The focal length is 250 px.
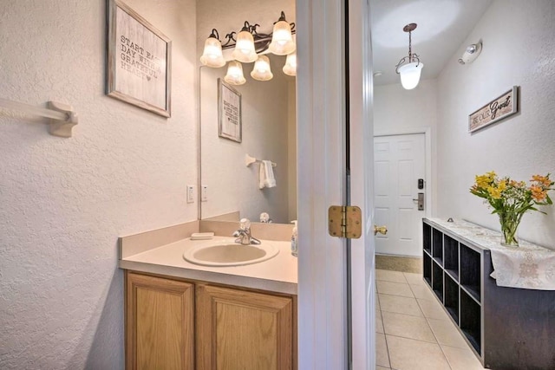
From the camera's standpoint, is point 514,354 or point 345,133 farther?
point 514,354

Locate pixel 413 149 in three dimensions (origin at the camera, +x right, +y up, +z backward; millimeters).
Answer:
(1938, 508, -3541)

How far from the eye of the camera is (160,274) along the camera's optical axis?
1057 millimetres

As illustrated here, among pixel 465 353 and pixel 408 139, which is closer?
pixel 465 353

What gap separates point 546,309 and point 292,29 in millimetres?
2164

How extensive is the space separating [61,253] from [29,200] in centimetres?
22

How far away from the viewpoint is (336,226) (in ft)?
2.17

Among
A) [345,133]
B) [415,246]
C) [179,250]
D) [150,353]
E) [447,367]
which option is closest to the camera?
[345,133]

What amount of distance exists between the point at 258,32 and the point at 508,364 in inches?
98.9

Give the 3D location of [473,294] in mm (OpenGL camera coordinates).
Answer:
(1343, -747, -1695)

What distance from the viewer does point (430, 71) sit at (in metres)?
3.20

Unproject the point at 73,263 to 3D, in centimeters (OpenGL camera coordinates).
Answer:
(-78, -30, -94)

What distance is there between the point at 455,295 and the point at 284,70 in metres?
2.30

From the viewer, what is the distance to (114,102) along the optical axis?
1.11 meters

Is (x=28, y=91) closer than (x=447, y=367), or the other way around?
(x=28, y=91)

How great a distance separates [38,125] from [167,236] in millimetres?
768

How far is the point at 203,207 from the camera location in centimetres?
168

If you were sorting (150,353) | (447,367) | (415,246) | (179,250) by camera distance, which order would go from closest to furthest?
1. (150,353)
2. (179,250)
3. (447,367)
4. (415,246)

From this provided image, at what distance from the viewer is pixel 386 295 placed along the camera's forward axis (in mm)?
2516

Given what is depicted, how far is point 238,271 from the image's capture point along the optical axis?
0.96 m

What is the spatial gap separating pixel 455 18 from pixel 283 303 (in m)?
2.80

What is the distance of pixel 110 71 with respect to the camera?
1076 millimetres

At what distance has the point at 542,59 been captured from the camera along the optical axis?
1552mm
